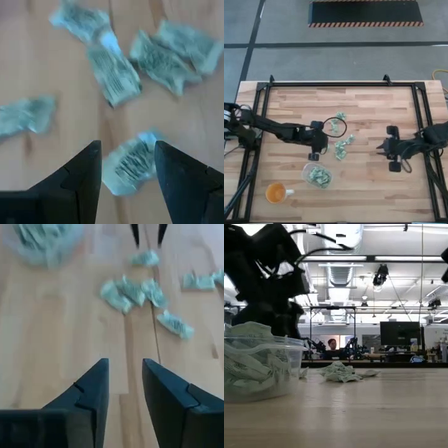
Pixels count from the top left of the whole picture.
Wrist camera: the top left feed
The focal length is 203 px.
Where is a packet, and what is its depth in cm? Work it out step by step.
Position in the image: (128, 163)
Endpoints: (118, 146), (146, 179)
Apparent span = sqrt((146 - 118)^2 + (179 - 146)^2) = 43 px
Actual span ≈ 3.0 cm
Depth = focal length * actual span / apparent span = 203 * 3.0 / 43 = 14.2 cm
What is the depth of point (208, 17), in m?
0.156
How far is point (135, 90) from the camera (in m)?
0.151
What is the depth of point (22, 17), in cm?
19.9
